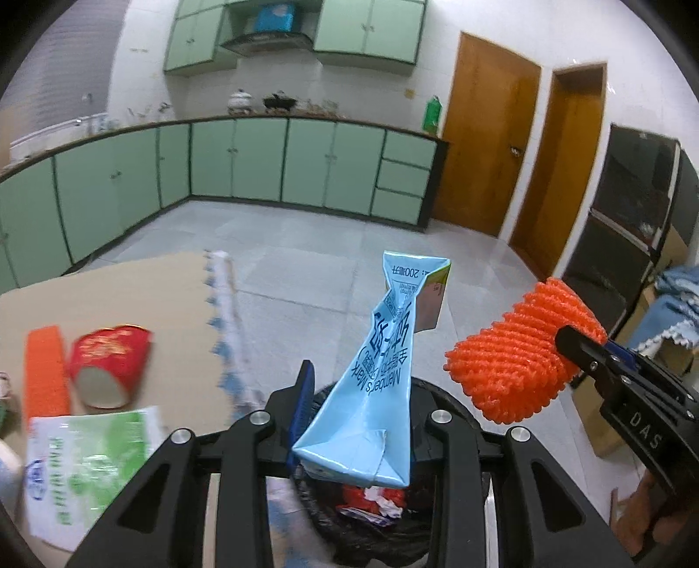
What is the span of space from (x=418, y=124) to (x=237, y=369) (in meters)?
2.484

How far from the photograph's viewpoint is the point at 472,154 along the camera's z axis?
6.714ft

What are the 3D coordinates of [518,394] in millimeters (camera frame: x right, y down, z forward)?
(105, 60, 135)

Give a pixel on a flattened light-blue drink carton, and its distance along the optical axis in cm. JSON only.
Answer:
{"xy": [376, 376], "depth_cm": 9.1}

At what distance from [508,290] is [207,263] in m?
1.720

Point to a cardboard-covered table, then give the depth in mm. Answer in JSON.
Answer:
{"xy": [131, 297], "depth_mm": 249}

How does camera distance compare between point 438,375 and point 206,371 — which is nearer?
point 206,371

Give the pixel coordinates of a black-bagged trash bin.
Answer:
[371, 533]

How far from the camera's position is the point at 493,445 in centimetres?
6.5

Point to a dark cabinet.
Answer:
(634, 210)

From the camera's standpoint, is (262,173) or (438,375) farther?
(262,173)

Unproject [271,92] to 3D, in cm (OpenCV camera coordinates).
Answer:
(-73.9, -191.6, 188.0)

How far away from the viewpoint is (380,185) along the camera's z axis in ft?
6.118

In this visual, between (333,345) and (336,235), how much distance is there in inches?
39.24

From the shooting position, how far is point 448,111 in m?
1.850

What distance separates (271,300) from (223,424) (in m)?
0.965

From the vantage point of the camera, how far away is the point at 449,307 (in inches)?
49.52

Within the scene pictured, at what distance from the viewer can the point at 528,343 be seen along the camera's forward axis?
0.468ft

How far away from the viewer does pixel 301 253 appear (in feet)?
4.841

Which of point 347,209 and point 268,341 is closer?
point 268,341

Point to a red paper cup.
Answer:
[109,363]

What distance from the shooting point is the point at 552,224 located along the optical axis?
184.1cm

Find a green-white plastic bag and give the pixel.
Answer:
[88,463]
